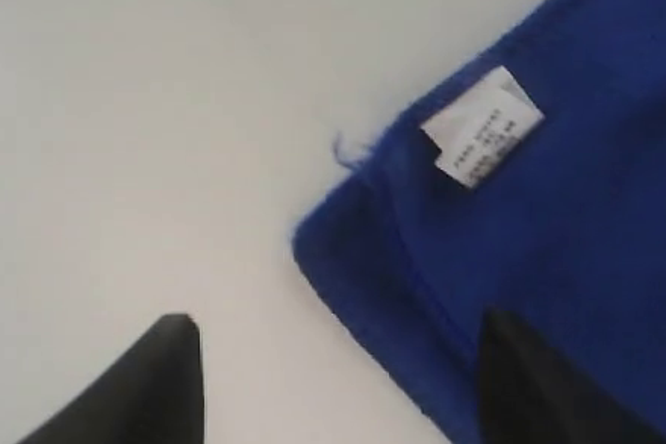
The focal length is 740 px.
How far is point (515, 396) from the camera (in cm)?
9.8
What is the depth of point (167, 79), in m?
0.208
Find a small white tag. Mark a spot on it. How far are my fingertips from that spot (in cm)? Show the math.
Where the fingertips would meet: at (339, 366), depth ~ 12.0 cm
Small white tag: at (483, 128), depth ~ 19.8 cm
Ahead = object depth - fingertip depth = 19.8 - 12.0 = 7.8 cm
Right of the fingertips ~ 4.0 cm
Down from the fingertips ~ -4.2 cm
Total distance = sqrt(ahead**2 + right**2 + down**2) = sqrt(7.8**2 + 4.0**2 + (-4.2)**2) = 9.7 cm
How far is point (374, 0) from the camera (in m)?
0.201
